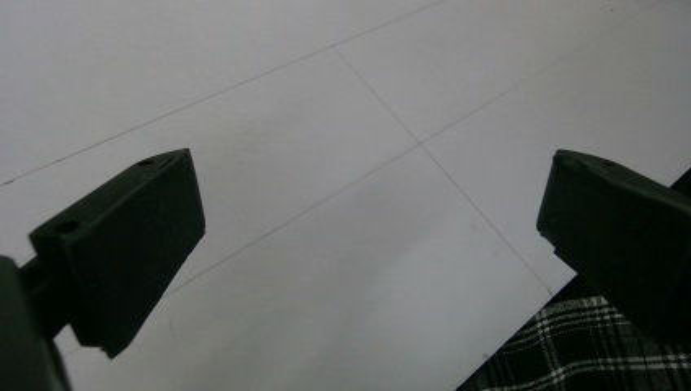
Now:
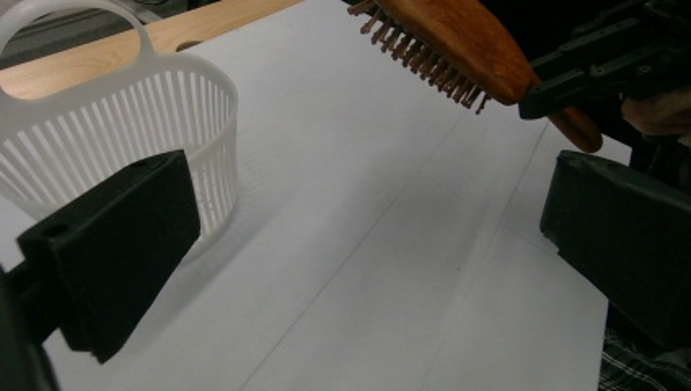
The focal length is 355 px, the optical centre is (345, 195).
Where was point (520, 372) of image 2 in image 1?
[654, 90]
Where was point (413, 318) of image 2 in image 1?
[555, 27]
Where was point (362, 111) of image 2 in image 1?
out of view
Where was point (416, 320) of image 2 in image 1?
[557, 29]
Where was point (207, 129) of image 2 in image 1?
out of view
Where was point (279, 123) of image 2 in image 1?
out of view
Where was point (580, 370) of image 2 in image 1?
out of view
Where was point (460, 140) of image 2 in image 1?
out of view
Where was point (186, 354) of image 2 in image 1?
out of view
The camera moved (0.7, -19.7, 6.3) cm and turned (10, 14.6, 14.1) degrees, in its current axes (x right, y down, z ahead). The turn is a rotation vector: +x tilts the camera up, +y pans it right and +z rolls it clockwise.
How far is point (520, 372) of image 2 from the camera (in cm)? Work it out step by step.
Match in image 1: (654, 90)
Lens distortion: small
Without the rotation = (654, 90) rotated by (-10, -14.6, -14.1) degrees = (493, 117)
Disparity in y = 117 − 372 = -255 px
Pixels from centre = 117 − 195 = -78 px
Depth = (focal length × move down − pixels from centre × move ahead) / disparity = (355 × (-19.7) − (-78) × 6.3) / (-255) = (-6993.5 − (-491.4)) / (-255) = -6502.1 / (-255) = 25.5 cm
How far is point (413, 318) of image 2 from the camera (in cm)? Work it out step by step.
Match in image 1: (555, 27)
Lens distortion: small
Without the rotation = (555, 27) rotated by (-10, -14.6, -14.1) degrees = (406, 81)
Disparity in y = 81 − 318 = -237 px
Pixels from centre = 81 − 195 = -114 px
Depth = (focal length × move down − pixels from centre × move ahead) / disparity = (355 × (-19.7) − (-114) × 6.3) / (-237) = (-6993.5 − (-718.2)) / (-237) = -6275.3 / (-237) = 26.5 cm
